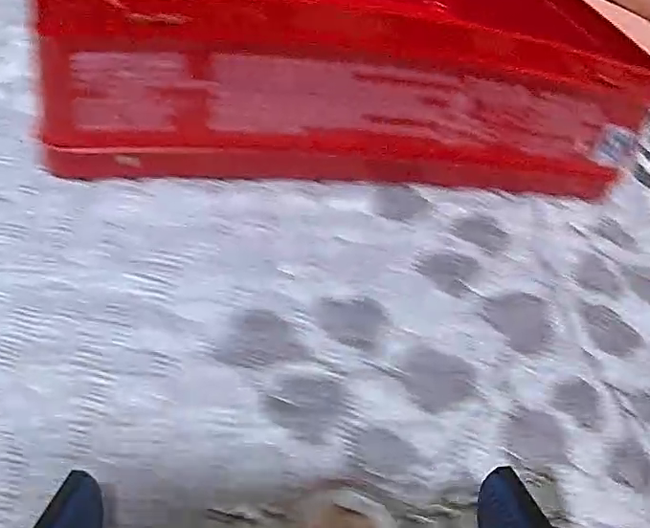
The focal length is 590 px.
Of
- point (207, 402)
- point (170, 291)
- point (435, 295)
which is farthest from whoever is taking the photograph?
point (435, 295)

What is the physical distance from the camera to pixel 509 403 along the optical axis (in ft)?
0.526

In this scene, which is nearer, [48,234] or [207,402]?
[207,402]

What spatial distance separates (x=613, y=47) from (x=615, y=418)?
0.593ft

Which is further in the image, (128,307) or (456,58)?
(456,58)

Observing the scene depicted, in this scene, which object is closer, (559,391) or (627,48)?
(559,391)

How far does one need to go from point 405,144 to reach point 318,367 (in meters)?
0.093

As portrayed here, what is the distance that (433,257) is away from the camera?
0.198m

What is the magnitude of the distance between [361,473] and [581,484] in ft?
0.212

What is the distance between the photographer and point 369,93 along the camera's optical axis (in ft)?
0.625

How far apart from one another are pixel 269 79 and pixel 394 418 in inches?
4.30

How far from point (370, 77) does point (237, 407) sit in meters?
0.113

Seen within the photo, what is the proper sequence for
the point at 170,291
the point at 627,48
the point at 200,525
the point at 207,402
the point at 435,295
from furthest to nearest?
the point at 627,48 > the point at 435,295 > the point at 170,291 > the point at 207,402 > the point at 200,525

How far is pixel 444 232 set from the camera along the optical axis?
0.686ft

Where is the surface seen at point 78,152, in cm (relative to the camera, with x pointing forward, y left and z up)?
(18.2, 8.1, 3.8)

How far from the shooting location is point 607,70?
7.81 inches

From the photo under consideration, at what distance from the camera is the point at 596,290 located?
0.206 metres

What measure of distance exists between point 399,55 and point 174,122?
7.6 cm

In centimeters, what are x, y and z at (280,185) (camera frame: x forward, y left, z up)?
(21.0, 1.6, 2.8)

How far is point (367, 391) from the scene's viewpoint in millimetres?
153

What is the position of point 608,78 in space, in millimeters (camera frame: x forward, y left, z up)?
(202, -110, 73)

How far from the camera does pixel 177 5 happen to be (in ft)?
0.511

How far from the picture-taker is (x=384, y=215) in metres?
0.208
